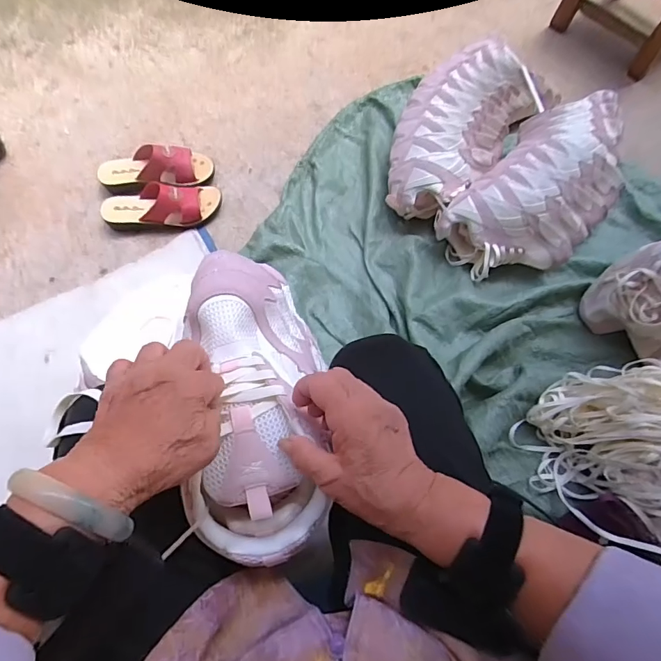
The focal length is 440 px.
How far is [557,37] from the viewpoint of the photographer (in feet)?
4.030

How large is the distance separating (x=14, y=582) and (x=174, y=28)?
1.368 m

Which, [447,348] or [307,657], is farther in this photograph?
[447,348]

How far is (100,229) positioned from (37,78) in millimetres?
516

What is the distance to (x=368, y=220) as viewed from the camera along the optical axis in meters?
0.914

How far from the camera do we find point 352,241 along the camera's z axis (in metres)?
0.917

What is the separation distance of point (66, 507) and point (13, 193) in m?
0.983

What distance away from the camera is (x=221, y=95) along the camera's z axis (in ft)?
3.530

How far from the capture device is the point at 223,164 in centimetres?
99.7

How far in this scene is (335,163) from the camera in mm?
983

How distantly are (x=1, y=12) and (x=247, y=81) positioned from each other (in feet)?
2.361

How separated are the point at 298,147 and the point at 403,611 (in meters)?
0.940

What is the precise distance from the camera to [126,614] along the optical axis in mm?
300

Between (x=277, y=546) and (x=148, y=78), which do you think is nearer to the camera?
(x=277, y=546)

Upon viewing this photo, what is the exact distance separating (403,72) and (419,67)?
0.067m

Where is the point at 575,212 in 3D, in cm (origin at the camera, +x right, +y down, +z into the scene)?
(47.2, -22.8, 85.4)

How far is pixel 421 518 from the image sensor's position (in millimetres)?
272

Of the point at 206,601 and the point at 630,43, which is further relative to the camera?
the point at 630,43

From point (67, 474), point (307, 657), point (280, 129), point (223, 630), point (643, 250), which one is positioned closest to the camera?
point (67, 474)

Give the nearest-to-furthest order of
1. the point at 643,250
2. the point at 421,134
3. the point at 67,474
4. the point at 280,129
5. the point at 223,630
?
the point at 67,474, the point at 223,630, the point at 643,250, the point at 421,134, the point at 280,129

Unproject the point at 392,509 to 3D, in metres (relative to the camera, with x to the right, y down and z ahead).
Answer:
(0.039, 0.112, 0.277)

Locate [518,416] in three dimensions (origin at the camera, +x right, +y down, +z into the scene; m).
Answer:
(0.322, 0.148, 0.761)

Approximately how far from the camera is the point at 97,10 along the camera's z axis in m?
1.203
